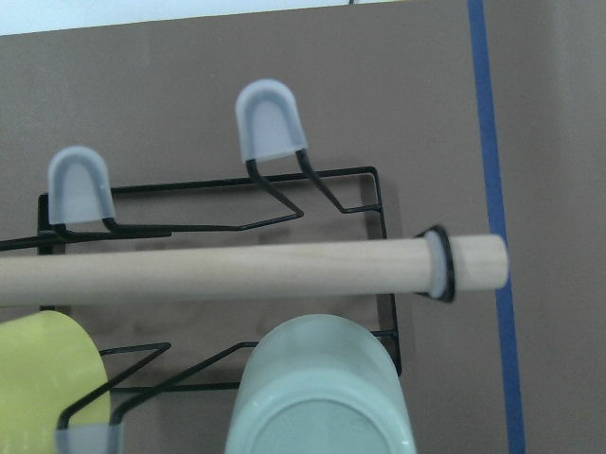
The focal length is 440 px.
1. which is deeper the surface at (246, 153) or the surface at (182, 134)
the surface at (182, 134)
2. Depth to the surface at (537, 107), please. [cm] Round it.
29 centimetres
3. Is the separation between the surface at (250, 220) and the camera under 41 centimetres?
yes
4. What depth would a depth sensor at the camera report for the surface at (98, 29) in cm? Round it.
32 centimetres
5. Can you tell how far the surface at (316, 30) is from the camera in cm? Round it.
31 centimetres
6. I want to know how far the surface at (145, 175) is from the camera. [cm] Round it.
31 centimetres
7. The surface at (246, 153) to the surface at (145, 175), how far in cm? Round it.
19 centimetres
